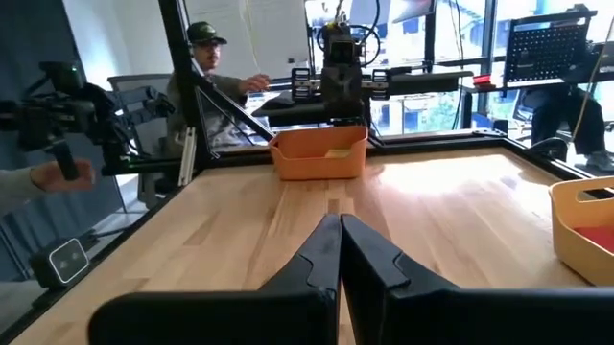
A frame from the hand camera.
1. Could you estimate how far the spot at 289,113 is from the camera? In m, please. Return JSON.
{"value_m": 1.15}
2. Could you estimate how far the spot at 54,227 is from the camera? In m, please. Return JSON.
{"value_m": 2.06}
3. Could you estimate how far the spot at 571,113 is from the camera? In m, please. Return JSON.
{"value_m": 2.30}
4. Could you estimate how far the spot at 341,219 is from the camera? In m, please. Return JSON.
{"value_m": 0.10}
